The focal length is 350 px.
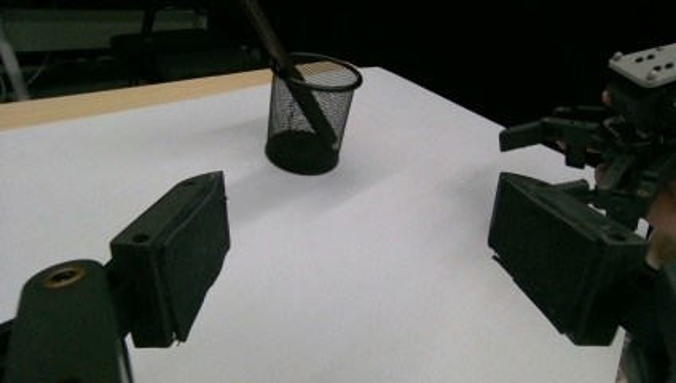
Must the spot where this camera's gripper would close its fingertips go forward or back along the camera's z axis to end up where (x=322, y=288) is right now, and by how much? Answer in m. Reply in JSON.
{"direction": "forward", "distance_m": 0.142}

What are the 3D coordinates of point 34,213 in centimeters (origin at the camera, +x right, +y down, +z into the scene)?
(-22.2, 1.6, 25.1)

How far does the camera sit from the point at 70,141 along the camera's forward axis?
0.325m

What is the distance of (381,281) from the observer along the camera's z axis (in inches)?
10.66

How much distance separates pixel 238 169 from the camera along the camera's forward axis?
1.130 ft

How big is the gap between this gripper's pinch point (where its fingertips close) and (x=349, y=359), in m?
0.143

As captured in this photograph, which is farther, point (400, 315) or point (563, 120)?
point (563, 120)

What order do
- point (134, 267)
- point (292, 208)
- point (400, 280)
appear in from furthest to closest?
point (292, 208), point (400, 280), point (134, 267)

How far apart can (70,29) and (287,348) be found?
166.1 centimetres

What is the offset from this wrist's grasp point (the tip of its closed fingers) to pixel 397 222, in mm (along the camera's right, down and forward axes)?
(48, 24, 220)

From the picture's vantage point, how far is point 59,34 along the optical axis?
4.313 feet

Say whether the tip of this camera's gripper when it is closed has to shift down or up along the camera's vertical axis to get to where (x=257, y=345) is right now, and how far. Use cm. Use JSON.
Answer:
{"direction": "down", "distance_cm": 8.8}

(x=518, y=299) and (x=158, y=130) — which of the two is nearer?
(x=518, y=299)

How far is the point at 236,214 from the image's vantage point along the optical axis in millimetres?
295

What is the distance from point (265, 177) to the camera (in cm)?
34.3

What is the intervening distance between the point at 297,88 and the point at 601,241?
270 millimetres

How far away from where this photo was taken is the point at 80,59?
5.790 ft

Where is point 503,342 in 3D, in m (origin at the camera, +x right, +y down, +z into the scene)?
(0.121, 0.110, 0.250)

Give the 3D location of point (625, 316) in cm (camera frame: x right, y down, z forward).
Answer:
(5.9, 2.6, 7.0)

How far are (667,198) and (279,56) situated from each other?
340 millimetres

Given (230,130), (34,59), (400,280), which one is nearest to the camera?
(400,280)

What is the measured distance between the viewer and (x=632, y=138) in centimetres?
28.1

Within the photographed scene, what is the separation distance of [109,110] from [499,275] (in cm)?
45.2

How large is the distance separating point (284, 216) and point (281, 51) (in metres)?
0.141

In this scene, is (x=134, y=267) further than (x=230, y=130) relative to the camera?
No

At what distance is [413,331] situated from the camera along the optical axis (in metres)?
0.242

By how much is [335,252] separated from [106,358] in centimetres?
24.2
